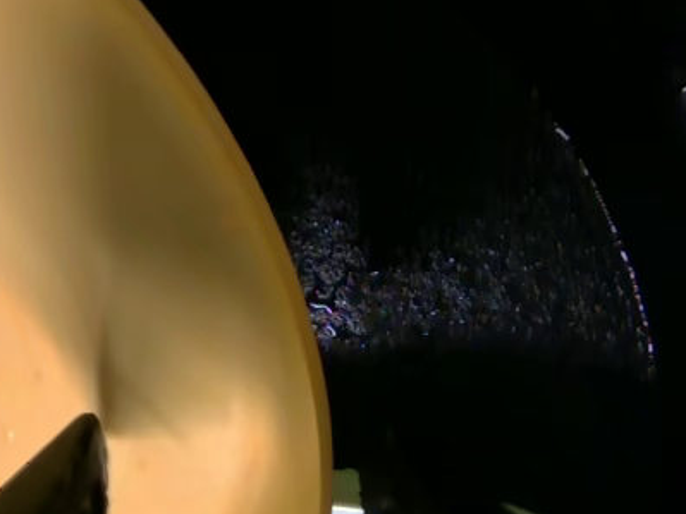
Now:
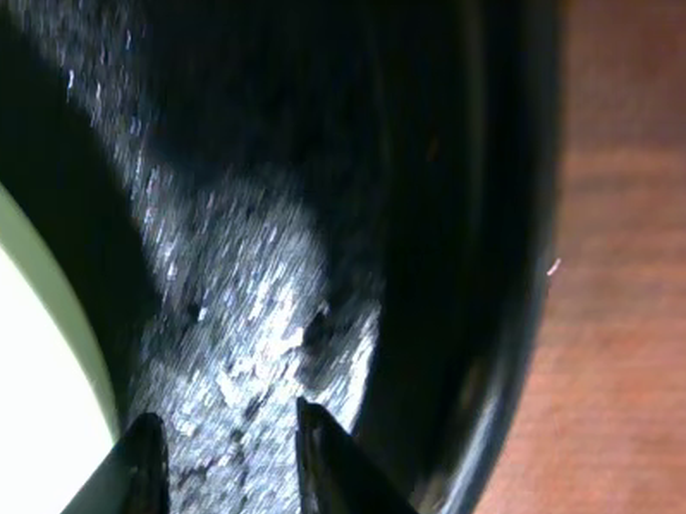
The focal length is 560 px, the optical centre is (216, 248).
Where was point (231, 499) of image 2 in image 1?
out of view
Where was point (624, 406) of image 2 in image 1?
out of view
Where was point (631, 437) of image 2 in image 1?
out of view
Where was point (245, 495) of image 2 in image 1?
out of view
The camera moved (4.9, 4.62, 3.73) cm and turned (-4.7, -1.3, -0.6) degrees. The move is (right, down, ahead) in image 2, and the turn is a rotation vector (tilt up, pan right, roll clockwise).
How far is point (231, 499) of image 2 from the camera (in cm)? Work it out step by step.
Same point in image 1: out of view, so can't triangulate
Depth ≈ 12.5 cm
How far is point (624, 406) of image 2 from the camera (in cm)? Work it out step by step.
Same point in image 1: out of view, so can't triangulate
Depth ≈ 10.1 cm
